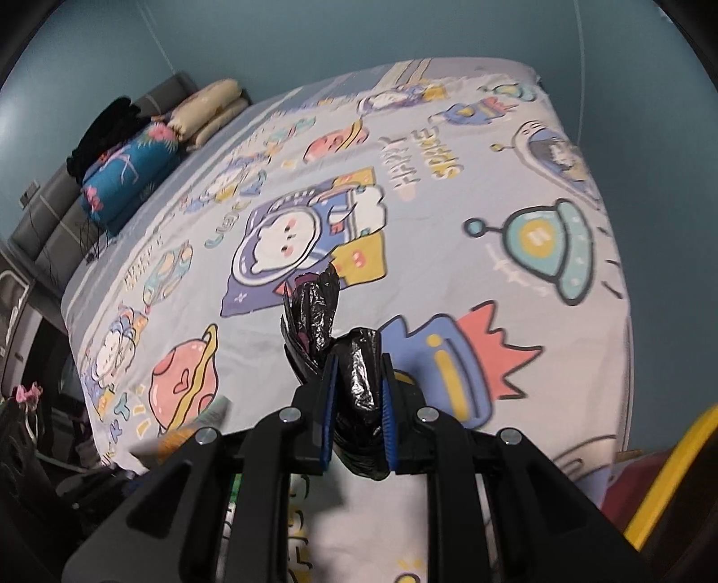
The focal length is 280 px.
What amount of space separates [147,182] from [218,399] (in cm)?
139.0

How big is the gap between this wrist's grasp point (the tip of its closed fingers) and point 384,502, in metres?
0.14

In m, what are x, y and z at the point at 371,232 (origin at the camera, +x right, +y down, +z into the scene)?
(0.017, -0.076, 0.351)

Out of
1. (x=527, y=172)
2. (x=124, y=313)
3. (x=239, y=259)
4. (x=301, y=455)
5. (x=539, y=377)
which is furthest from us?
(x=124, y=313)

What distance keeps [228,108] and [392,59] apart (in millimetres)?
1074

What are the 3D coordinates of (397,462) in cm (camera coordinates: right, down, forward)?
(1.1, 4.6, 6.4)

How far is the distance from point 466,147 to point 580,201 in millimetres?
209

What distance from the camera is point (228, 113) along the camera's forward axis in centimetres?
136.3

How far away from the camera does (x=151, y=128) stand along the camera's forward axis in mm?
963

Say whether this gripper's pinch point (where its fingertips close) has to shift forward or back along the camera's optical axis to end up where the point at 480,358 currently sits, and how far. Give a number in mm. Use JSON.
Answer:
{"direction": "forward", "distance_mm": 89}

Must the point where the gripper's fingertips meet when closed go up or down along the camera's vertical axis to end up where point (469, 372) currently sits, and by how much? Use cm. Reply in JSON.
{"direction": "down", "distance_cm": 3.3}

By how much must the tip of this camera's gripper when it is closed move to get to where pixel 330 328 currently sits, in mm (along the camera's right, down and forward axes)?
(-15, -18, 10)

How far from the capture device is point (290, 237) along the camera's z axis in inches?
16.07

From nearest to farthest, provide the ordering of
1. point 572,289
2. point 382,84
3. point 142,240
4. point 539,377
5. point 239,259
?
point 539,377 < point 572,289 < point 239,259 < point 142,240 < point 382,84

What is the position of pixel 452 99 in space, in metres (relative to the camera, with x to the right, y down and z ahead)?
(0.231, -0.474, 0.530)

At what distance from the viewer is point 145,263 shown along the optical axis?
0.59 metres

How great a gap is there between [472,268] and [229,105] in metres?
1.89

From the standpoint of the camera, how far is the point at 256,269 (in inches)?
15.47

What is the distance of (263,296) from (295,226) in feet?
0.43

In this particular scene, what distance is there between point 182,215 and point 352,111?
56.9 centimetres

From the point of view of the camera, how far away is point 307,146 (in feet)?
1.97

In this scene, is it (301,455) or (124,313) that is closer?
(301,455)

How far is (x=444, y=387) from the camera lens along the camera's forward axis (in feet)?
0.71

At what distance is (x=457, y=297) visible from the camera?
0.26 m

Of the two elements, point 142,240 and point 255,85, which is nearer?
point 142,240

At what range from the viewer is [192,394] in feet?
0.97
